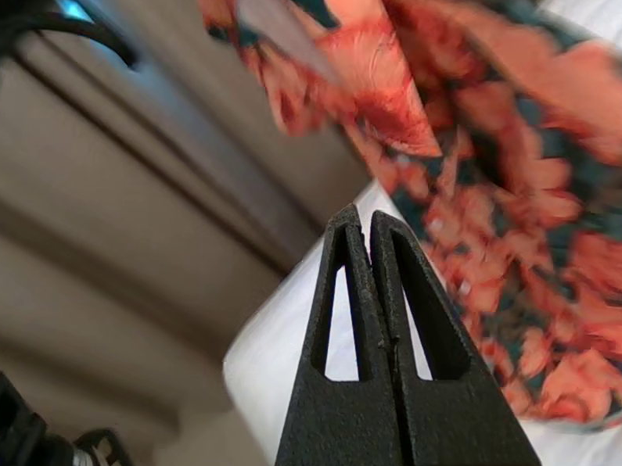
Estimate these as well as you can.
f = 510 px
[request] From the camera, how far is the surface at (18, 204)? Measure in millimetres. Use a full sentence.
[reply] Measured from the camera, the surface at (18, 204) is 1204 millimetres away.
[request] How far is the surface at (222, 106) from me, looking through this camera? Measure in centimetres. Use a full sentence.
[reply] From the lens, the surface at (222, 106) is about 141.7 centimetres away.
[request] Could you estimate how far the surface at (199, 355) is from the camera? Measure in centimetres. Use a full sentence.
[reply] The surface at (199, 355) has a depth from the camera of 172.1 centimetres.
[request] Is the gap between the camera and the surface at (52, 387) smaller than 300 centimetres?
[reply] yep
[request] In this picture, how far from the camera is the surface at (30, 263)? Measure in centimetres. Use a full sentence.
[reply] Looking through the camera, the surface at (30, 263) is about 128.1 centimetres away.
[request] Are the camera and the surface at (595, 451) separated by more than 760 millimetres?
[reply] nope
